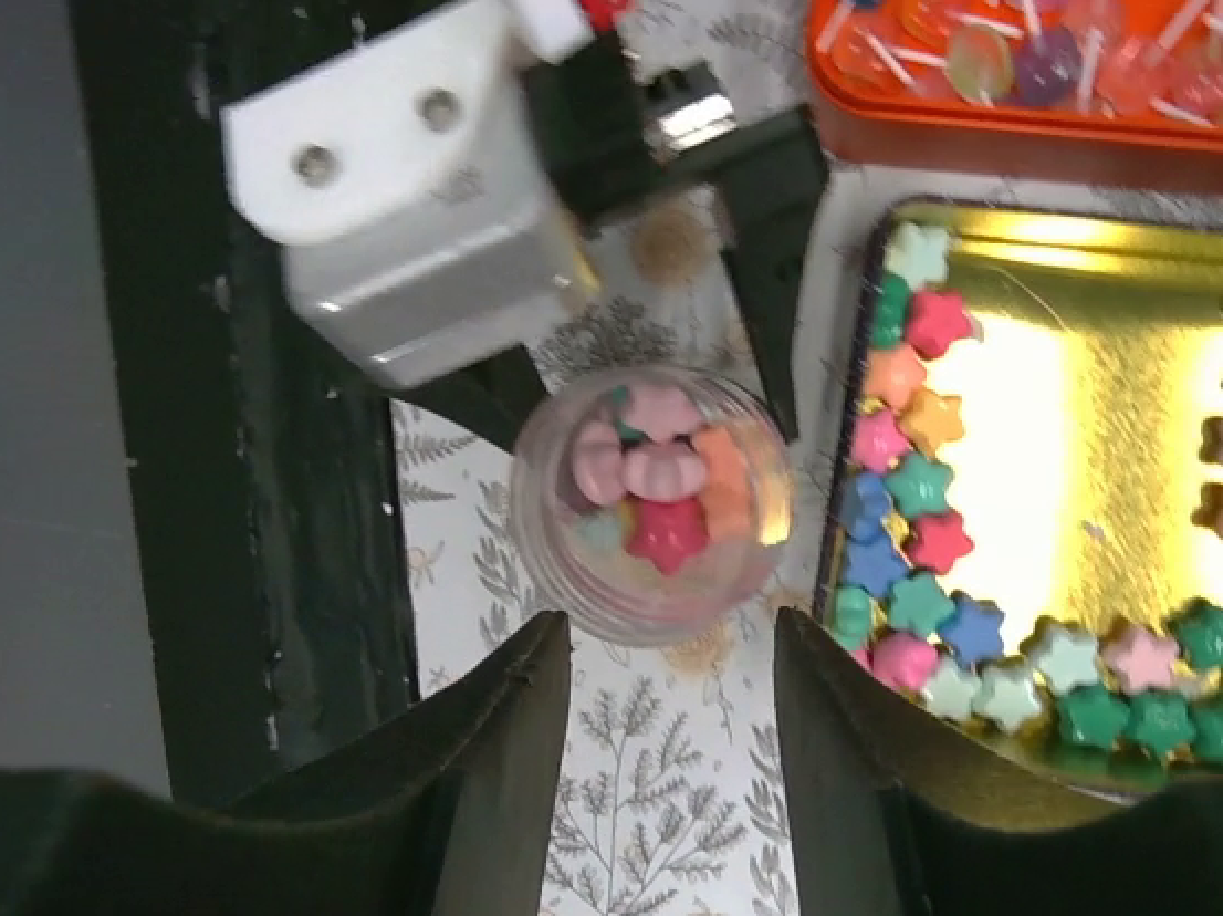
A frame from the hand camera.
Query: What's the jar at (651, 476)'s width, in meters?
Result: approximately 0.066 m
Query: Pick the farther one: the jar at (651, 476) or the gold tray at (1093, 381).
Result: the gold tray
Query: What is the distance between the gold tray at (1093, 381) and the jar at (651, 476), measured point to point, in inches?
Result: approximately 7.4 in
